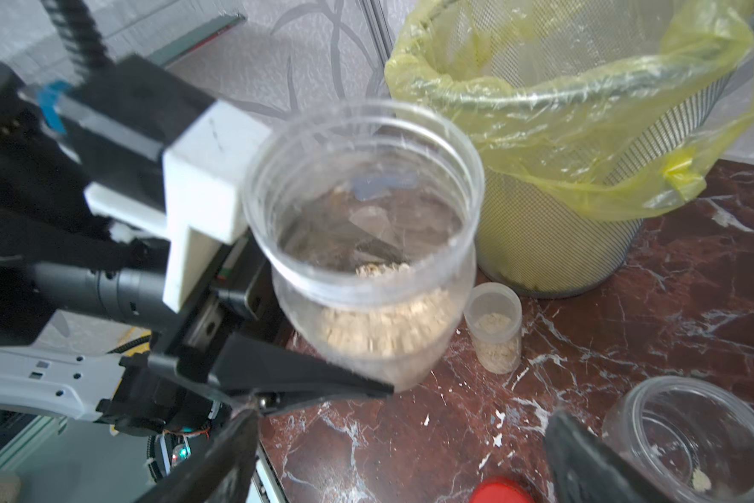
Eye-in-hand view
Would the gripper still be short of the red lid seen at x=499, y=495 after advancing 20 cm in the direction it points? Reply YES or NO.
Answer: NO
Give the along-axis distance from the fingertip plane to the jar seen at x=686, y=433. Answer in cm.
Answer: about 11.7 cm
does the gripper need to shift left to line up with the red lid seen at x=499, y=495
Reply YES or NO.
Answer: NO
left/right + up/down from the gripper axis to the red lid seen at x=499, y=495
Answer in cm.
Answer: 9.4 cm to the right, 22.6 cm down
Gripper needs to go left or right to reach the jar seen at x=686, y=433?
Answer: right
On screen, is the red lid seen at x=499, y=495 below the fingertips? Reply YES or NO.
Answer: YES
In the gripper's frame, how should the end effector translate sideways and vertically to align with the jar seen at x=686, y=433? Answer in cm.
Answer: 27.4 cm to the right, 17.5 cm down
